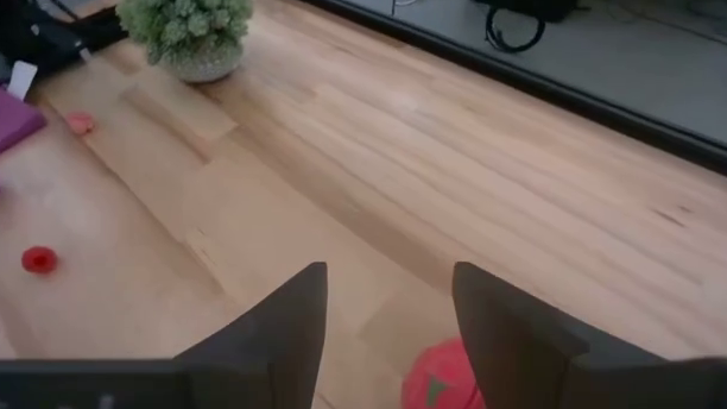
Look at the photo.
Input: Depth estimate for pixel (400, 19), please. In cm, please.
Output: 54.4 cm.
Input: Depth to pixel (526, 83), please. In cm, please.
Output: 45.4 cm.
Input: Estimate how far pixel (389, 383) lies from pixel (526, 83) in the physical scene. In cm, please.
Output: 37.0 cm.
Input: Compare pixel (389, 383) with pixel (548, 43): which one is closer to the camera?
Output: Pixel (389, 383).
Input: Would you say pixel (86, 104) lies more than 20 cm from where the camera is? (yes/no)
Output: Yes.
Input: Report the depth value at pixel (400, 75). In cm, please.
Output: 48.9 cm.
